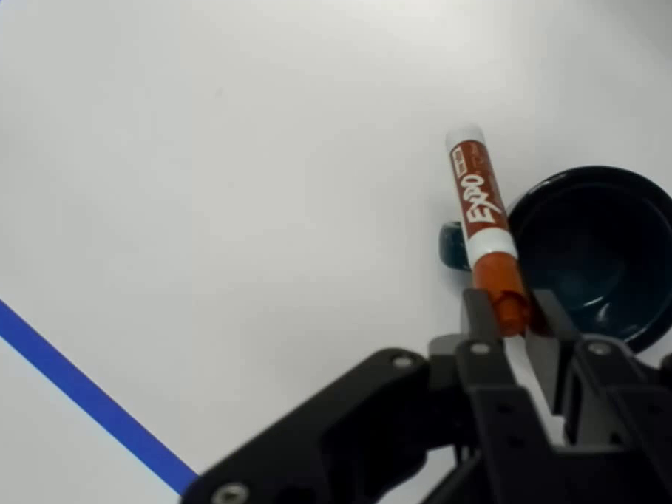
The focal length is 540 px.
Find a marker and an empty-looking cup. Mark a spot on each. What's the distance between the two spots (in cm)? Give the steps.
Marker: at (480, 194), depth: about 21.7 cm
Empty-looking cup: at (605, 249), depth: about 35.5 cm
Gap across the image: about 10.1 cm
Depth gap = 35.5 - 21.7 = 13.8 cm
Total distance = sqrt(gap across the image^2 + depth gap^2) = sqrt(10.1^2 + 13.8^2) = 17.1 cm
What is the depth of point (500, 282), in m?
0.178
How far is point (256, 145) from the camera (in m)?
0.380
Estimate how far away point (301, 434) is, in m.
0.097
